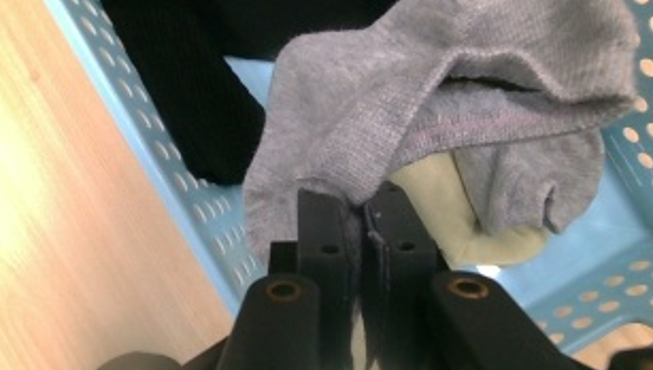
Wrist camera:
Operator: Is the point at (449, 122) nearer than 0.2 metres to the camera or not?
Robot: yes
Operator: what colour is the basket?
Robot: light blue
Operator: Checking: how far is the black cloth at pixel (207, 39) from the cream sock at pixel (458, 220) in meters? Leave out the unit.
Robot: 0.159
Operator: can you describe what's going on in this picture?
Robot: a black gripper is reaching into a plastic basket and pinching a piece of soft, knitted clothing. there are a few other bits of fabric in the basket too, and it's sitting on a wood-look surface.
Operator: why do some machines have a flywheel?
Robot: a flywheel stores energy as it spins, which helps keep the machine running at a steady speed.
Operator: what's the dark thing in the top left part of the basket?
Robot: a piece of black fabric
